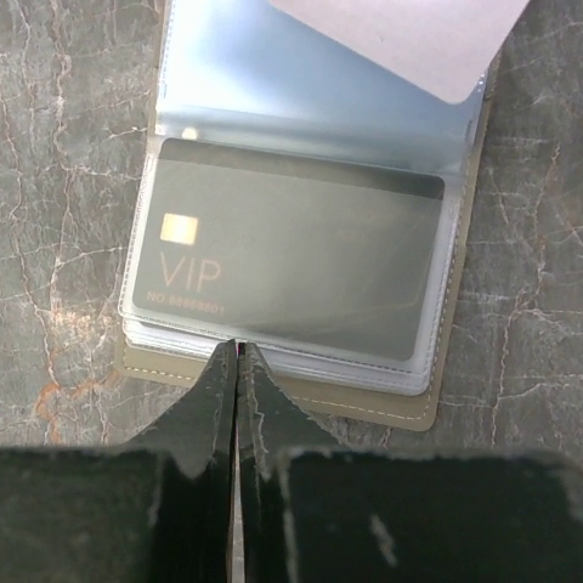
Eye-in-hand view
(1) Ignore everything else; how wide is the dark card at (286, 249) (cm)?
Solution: 5.3 centimeters
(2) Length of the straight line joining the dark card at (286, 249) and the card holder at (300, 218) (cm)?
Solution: 1.0 centimeters
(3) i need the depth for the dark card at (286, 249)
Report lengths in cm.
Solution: 15.6 centimeters
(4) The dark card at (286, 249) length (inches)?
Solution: 3.4 inches
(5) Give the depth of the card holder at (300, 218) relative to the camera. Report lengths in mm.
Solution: 155 millimeters
